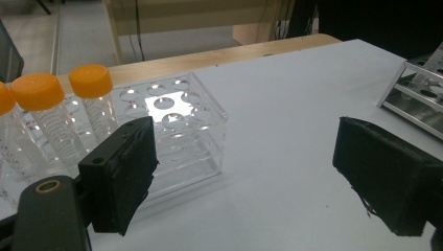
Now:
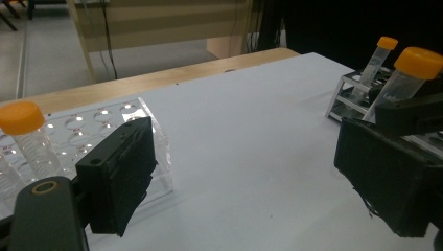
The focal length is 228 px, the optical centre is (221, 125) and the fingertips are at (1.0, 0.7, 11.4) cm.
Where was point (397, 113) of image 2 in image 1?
out of view
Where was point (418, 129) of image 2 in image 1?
out of view
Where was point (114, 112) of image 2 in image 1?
[166, 86]
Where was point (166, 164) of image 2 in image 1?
[220, 144]
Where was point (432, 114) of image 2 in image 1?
out of view
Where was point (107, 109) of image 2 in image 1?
[158, 83]
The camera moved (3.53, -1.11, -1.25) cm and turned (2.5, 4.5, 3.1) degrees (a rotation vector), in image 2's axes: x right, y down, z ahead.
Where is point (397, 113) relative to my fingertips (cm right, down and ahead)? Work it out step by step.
Same point in image 1: out of view, so can't triangulate
Estimated depth ~ 13.4 cm
Right of the camera ~ 10.5 cm
Down from the camera ~ -0.7 cm
Offset = (right, down, depth) - fingertips = (10.5, -0.7, 13.4) - (1.0, 0.7, 11.4) = (9.5, -1.4, 2.0) cm
Between the fingers? no
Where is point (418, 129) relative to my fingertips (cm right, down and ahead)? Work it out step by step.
Same point in image 1: out of view, so can't triangulate
Estimated depth ~ 13.4 cm
Right of the camera = (x - centre x) * depth / focal length = (418 - 221) * 13.4 / 228 = 11.6 cm
Down from the camera = (y - centre y) * depth / focal length = (129 - 125) * 13.4 / 228 = 0.2 cm
Offset = (right, down, depth) - fingertips = (11.6, 0.2, 13.4) - (1.0, 0.7, 11.4) = (10.6, -0.5, 2.0) cm
Between the fingers? no
